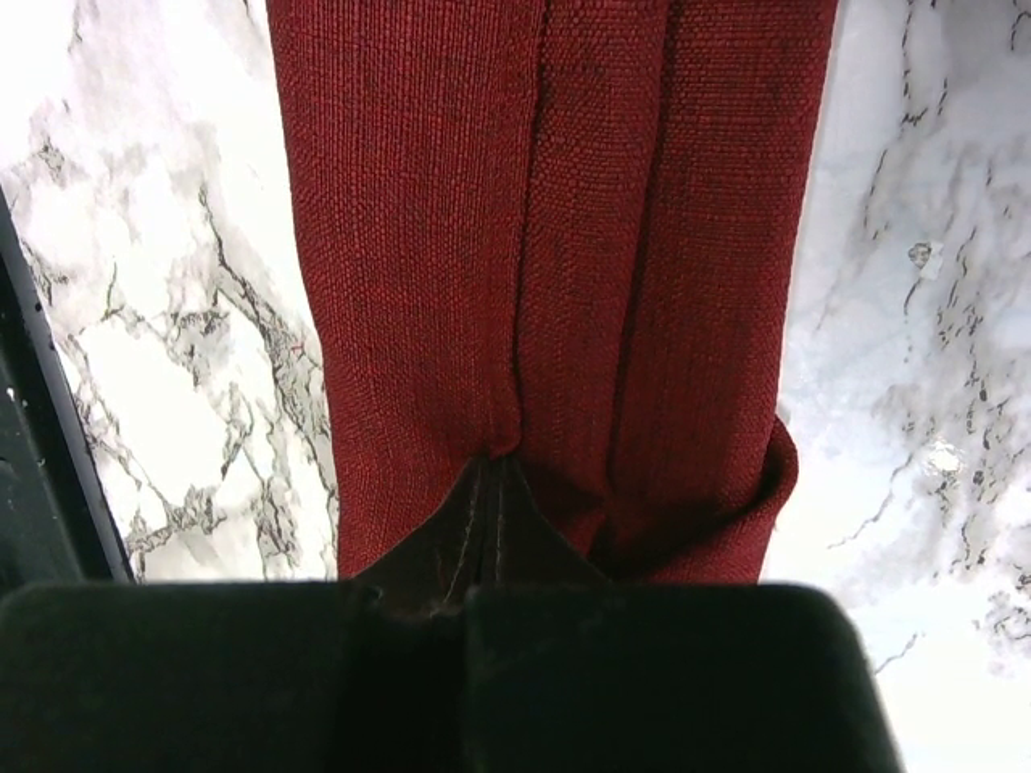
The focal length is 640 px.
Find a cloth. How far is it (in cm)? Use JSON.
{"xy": [550, 192], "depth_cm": 11.1}
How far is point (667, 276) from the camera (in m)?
0.12
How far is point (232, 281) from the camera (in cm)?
15.6
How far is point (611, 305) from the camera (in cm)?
12.0
